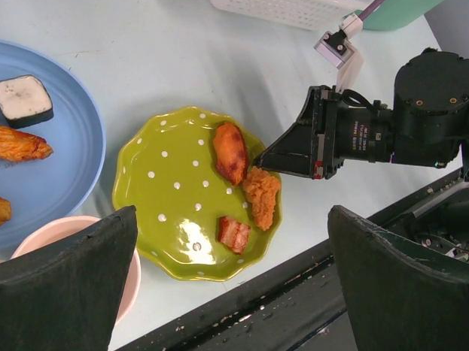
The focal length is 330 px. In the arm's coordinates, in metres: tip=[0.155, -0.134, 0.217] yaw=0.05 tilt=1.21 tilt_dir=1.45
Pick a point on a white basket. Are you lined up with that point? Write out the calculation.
White basket: at (307, 9)
Spot straight below the gripper: (152, 245)
Gap right in the picture ≈ 0.185 m
Gap up in the picture ≈ 0.330 m
Picture right, in the arm's axes = (cos(yaw), sin(yaw)) = (cos(0.05), sin(0.05)) = (0.999, 0.050)
Picture up, in the arm's axes = (-sin(yaw), cos(yaw)) = (-0.050, 0.999)
Move = gap right * picture right + gap up * picture up = 0.185 * (0.999, 0.050) + 0.330 * (-0.050, 0.999) = (0.168, 0.339) m
Target = tip + move = (0.155, -0.134) + (0.168, 0.339) = (0.323, 0.205) m
Length of the move = sqrt(0.168^2 + 0.339^2) = 0.378 m
Lined up (within 0.02 m)? 0.378 >= 0.02, so no
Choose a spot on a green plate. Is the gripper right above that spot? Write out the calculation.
Green plate: at (170, 182)
Spot straight below the gripper: (152, 245)
Gap right in the picture ≈ 0.017 m
Gap up in the picture ≈ 0.070 m
Picture right, in the arm's axes = (cos(yaw), sin(yaw)) = (cos(0.05), sin(0.05)) = (0.999, 0.050)
Picture up, in the arm's axes = (-sin(yaw), cos(yaw)) = (-0.050, 0.999)
Move = gap right * picture right + gap up * picture up = 0.017 * (0.999, 0.050) + 0.070 * (-0.050, 0.999) = (0.013, 0.071) m
Target = tip + move = (0.155, -0.134) + (0.013, 0.071) = (0.168, -0.063) m
Length of the move = sqrt(0.013^2 + 0.071^2) = 0.072 m
Lined up (within 0.02 m)? 0.072 >= 0.02, so no
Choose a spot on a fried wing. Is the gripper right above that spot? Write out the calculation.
Fried wing: at (260, 185)
Spot straight below the gripper: (152, 245)
Gap right in the picture ≈ 0.118 m
Gap up in the picture ≈ 0.072 m
Picture right, in the arm's axes = (cos(yaw), sin(yaw)) = (cos(0.05), sin(0.05)) = (0.999, 0.050)
Picture up, in the arm's axes = (-sin(yaw), cos(yaw)) = (-0.050, 0.999)
Move = gap right * picture right + gap up * picture up = 0.118 * (0.999, 0.050) + 0.072 * (-0.050, 0.999) = (0.114, 0.078) m
Target = tip + move = (0.155, -0.134) + (0.114, 0.078) = (0.269, -0.056) m
Length of the move = sqrt(0.114^2 + 0.078^2) = 0.138 m
Lined up (within 0.02 m)? 0.138 >= 0.02, so no
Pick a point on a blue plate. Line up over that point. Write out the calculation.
Blue plate: at (46, 186)
Spot straight below the gripper: (152, 245)
Gap right in the picture ≈ -0.102 m
Gap up in the picture ≈ 0.053 m
Picture right, in the arm's axes = (cos(yaw), sin(yaw)) = (cos(0.05), sin(0.05)) = (0.999, 0.050)
Picture up, in the arm's axes = (-sin(yaw), cos(yaw)) = (-0.050, 0.999)
Move = gap right * picture right + gap up * picture up = -0.102 * (0.999, 0.050) + 0.053 * (-0.050, 0.999) = (-0.105, 0.048) m
Target = tip + move = (0.155, -0.134) + (-0.105, 0.048) = (0.050, -0.086) m
Length of the move = sqrt((-0.105)^2 + 0.048^2) = 0.115 m
Lined up before the move (within 0.02 m)? 0.115 >= 0.02, so no
